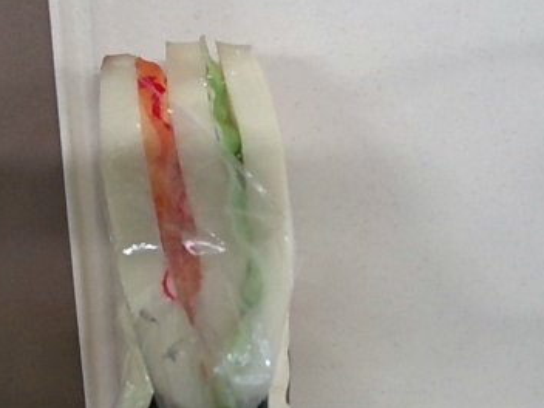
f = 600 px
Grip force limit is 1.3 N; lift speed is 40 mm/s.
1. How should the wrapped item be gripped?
Gently, to avoid squashing it.
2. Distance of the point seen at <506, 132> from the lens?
21.2 cm
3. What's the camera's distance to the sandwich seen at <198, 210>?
14.6 cm
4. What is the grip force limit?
1.3 N
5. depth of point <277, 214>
15.0 cm
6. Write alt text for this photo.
A sandwich in clear wrap, with red-orange and green fillings, over a pale surface.
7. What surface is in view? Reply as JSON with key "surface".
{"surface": "plain off-white"}
